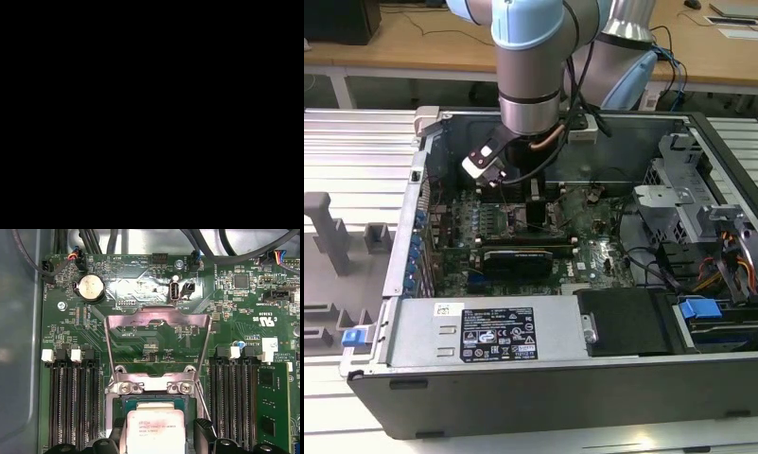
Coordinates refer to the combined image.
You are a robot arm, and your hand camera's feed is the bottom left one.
**Estimate how far from the lens the point at (230, 313) is. Report lengths in inches. Just the number.**
6.8

**Give the depth of the point at (93, 435) relative to the camera. Report lengths in inches. Just the number.**
6.3

**What's the depth to the cpu cover at (157, 315) (inches)? Just the number.**
6.7

**Check which of the point at (263, 376) and the point at (85, 235) is farther from the camera.**
point at (85, 235)

**I need the actual distance from the cpu cover at (157, 315) to the point at (66, 427), not the on-screen one. Report lengths in inches. Just the number.**
4.4

**What's the distance between the point at (109, 405) and the green card at (270, 406) (inches)? Just the number.**
4.6

